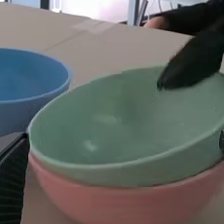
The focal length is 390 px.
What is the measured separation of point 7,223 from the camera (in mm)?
76

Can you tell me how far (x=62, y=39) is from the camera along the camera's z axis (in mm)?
657

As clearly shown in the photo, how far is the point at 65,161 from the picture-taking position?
0.267 m

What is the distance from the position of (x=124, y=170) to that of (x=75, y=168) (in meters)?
0.026

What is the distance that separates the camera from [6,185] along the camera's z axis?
0.255ft

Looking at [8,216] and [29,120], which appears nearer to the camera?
[8,216]

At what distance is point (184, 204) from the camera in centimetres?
20.7

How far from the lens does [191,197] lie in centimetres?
20.5

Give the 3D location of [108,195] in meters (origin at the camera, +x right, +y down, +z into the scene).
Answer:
(-0.002, 0.043, 0.197)

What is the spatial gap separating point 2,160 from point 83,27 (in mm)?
676

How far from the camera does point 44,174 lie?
0.710ft

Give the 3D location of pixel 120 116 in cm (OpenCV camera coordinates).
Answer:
(0.6, 0.3, 30.1)

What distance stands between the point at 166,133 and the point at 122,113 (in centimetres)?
4.1

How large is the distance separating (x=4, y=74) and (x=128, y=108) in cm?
16.3

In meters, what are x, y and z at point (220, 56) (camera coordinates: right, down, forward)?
(0.066, -0.034, 0.239)

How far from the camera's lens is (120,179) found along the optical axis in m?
0.194

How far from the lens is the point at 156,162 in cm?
19.1

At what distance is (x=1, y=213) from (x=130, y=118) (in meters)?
0.228

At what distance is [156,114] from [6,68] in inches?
7.33
